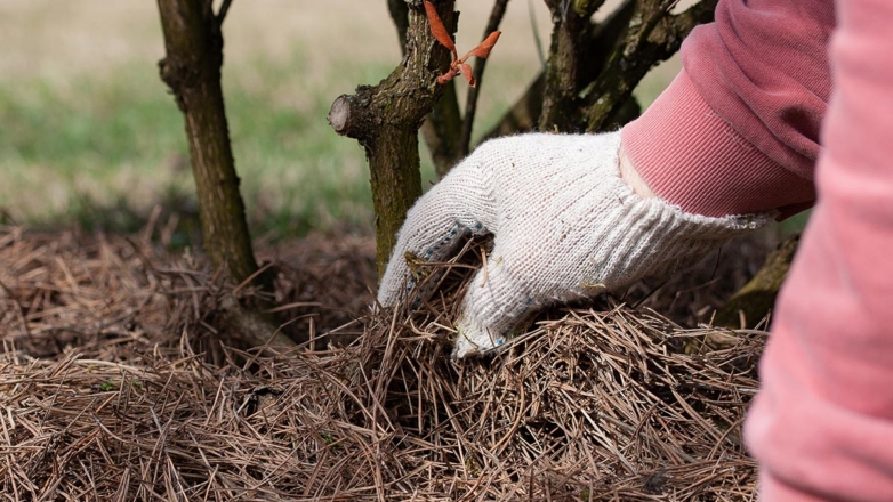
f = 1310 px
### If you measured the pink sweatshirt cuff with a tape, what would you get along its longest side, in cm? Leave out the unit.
8.9

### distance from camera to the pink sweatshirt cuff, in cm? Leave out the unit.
60.6

